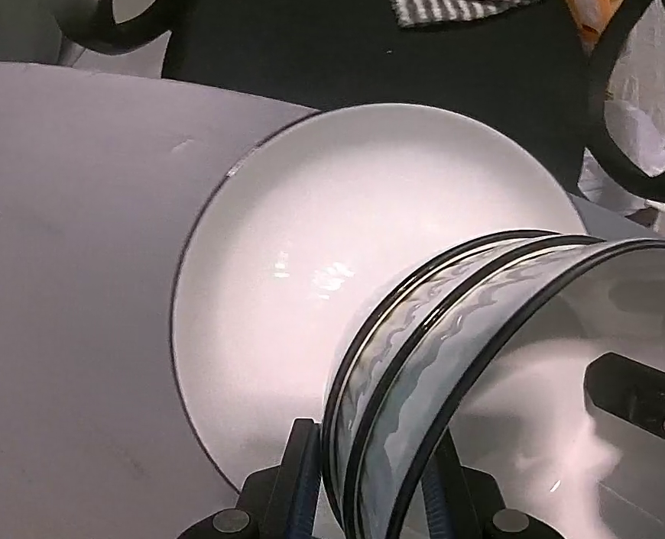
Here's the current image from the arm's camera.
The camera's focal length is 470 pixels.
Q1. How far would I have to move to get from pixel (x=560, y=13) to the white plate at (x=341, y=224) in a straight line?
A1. My estimate is 52.1 cm.

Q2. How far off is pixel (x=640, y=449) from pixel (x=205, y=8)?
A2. approx 49.1 cm

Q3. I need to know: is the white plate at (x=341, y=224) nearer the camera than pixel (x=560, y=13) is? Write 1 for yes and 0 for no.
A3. 1

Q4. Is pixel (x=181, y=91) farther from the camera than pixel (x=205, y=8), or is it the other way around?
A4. Pixel (x=205, y=8) sits farther back.

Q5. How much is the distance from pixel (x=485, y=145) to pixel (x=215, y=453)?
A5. It comes to 14.9 cm.

